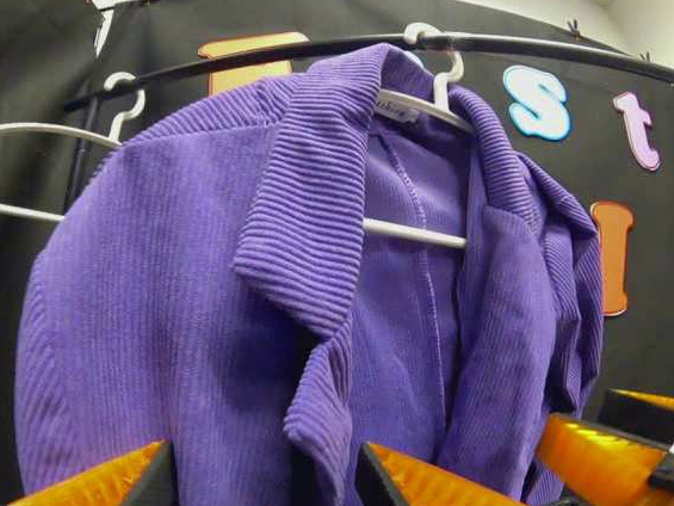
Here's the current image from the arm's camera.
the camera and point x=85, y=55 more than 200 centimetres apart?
Nope

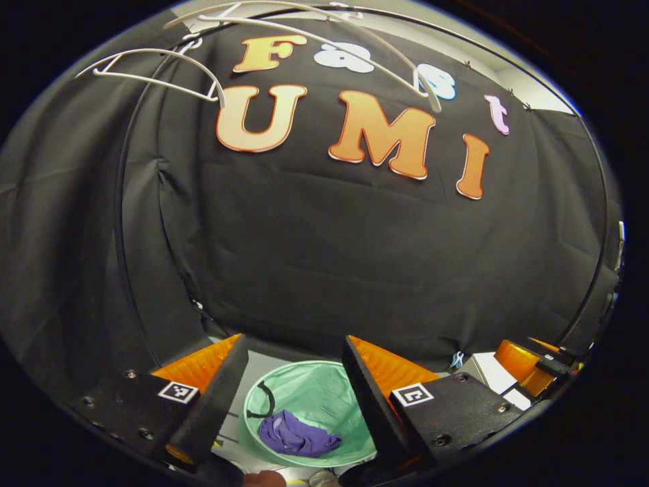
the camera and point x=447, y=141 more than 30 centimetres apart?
Yep

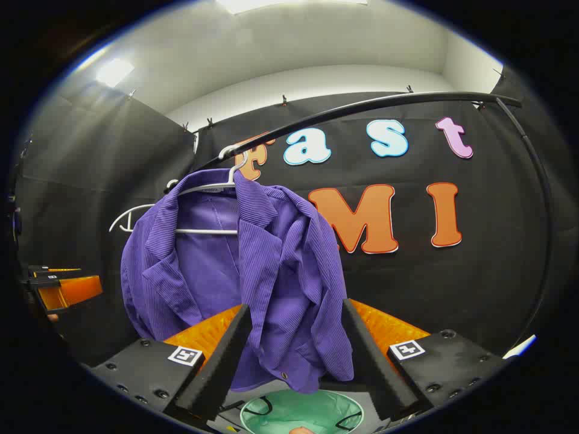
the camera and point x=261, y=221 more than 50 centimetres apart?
Nope

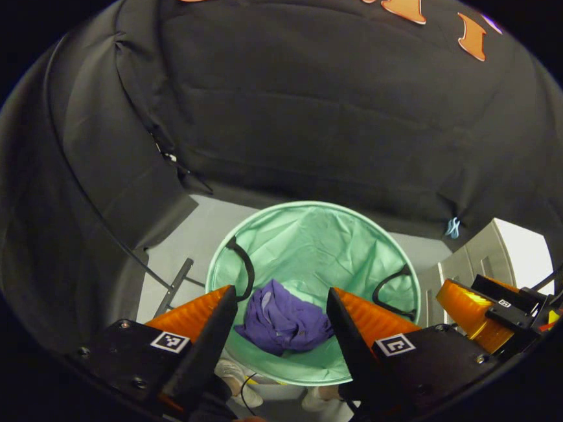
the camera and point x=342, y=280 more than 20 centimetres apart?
Yep

